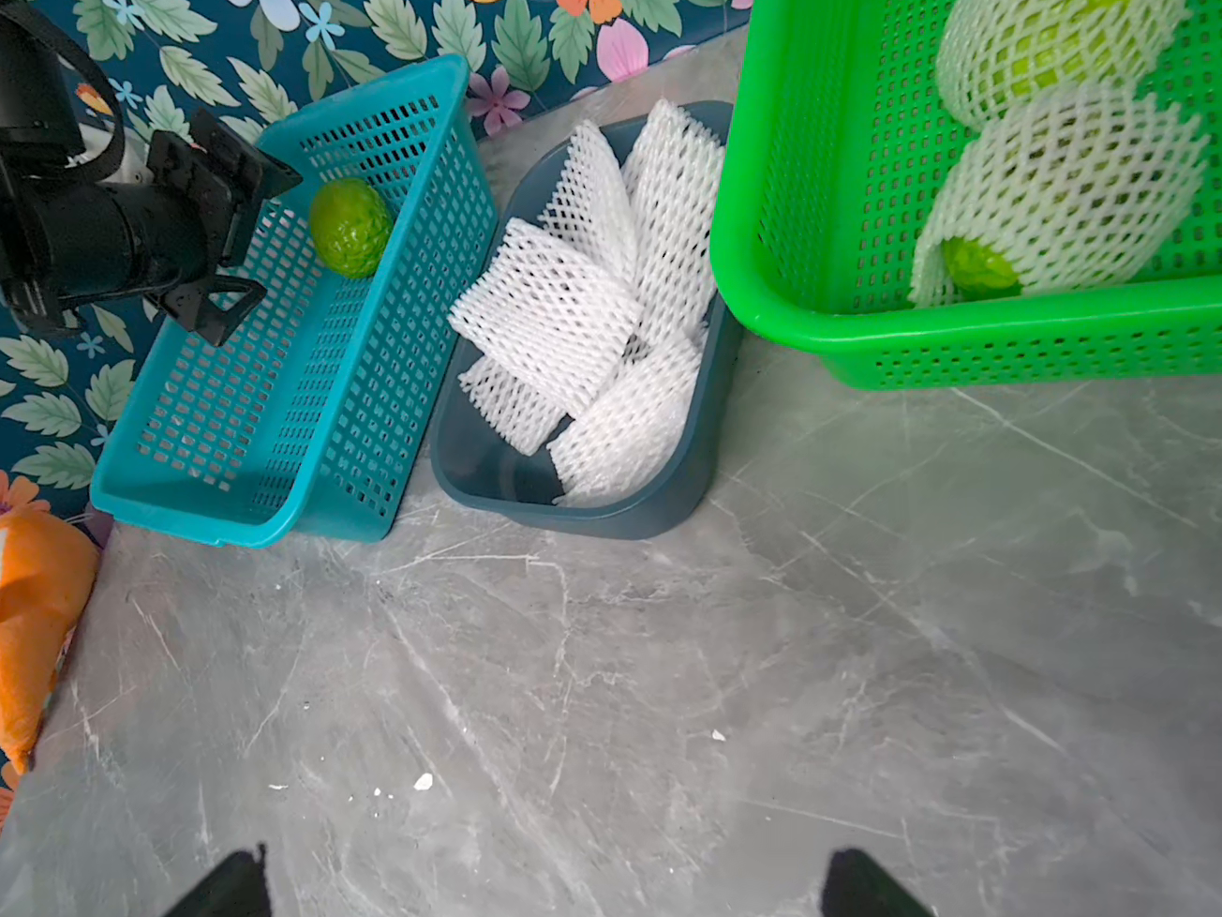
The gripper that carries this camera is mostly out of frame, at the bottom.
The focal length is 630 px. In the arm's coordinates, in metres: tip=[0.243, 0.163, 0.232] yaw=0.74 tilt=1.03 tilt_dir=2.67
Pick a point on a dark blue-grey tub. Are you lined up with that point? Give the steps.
Dark blue-grey tub: pixel (573, 515)
Spot straight below the gripper: (802, 877)
Offset right in the picture ≈ -0.068 m
Offset up in the picture ≈ 0.147 m
Picture right, in the arm's axes = (cos(yaw), sin(yaw)) = (cos(0.74), sin(0.74)) = (0.738, 0.674)
Picture up, in the arm's axes = (-sin(yaw), cos(yaw)) = (-0.674, 0.738)
Move = offset right · picture right + offset up · picture up = -0.068 · (0.738, 0.674) + 0.147 · (-0.674, 0.738) = (-0.149, 0.063) m
Target = tip + move = (0.243, 0.163) + (-0.149, 0.063) = (0.094, 0.226) m
Distance to move = √((-0.149)² + 0.063²) = 0.162 m
Lined up (within 0.02 m)? 0.162 ≥ 0.02, so no
